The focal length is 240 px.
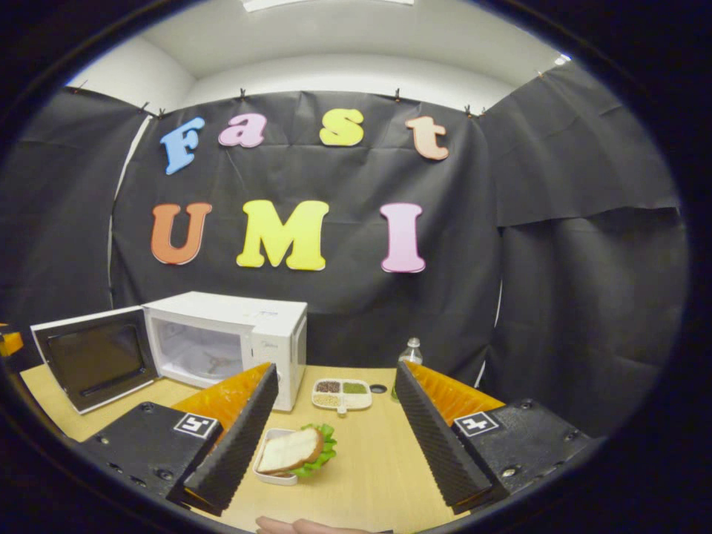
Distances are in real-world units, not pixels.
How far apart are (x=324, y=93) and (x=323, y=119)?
23.5cm

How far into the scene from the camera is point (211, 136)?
77.0 cm

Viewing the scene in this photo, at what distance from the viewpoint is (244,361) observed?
472mm

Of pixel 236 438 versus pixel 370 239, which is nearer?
pixel 236 438

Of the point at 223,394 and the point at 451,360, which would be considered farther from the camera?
the point at 451,360

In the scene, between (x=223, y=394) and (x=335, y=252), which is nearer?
(x=223, y=394)

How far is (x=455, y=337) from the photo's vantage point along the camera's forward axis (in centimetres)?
85.5

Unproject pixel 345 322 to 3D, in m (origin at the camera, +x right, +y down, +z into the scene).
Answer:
(-0.037, 0.232, 0.858)

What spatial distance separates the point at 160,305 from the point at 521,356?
1.180 m

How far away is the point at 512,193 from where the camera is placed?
74.9 cm

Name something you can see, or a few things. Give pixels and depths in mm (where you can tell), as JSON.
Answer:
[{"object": "green bottle", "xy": [411, 350], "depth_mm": 544}, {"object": "microwave", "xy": [229, 337]}, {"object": "divided dish", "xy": [340, 393], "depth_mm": 582}, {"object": "sandwich", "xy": [294, 451]}]

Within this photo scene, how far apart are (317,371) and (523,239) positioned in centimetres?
91.8

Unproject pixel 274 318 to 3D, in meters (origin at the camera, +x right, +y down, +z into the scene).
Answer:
(-0.209, 0.153, 0.576)

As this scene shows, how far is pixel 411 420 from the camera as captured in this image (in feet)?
0.334

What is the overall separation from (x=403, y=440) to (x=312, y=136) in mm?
1216

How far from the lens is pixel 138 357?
384 millimetres

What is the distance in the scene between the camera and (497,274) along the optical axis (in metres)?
0.848

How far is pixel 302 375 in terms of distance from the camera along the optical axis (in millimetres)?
664
